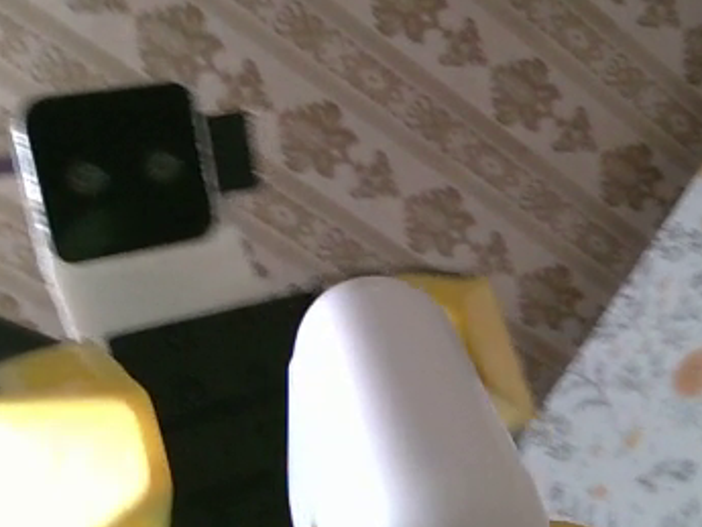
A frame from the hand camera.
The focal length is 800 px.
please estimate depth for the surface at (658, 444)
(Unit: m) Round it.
0.55 metres
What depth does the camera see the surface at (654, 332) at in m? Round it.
0.62 metres
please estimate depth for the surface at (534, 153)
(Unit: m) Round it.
0.73 metres
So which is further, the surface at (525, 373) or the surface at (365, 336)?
the surface at (525, 373)
